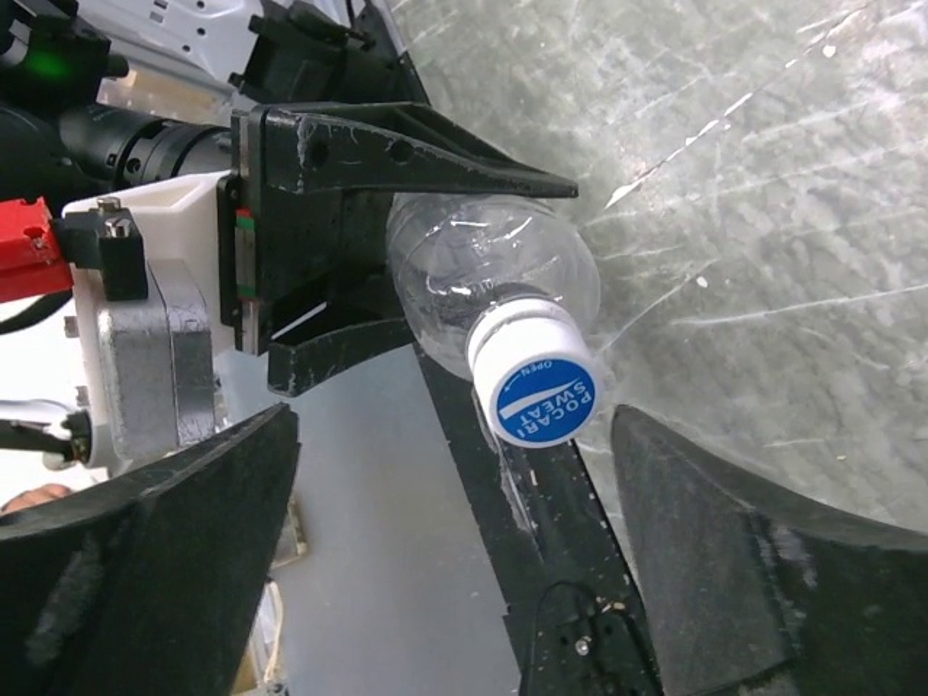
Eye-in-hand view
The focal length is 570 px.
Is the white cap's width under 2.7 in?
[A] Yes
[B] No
A
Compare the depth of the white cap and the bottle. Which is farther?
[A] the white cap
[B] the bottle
B
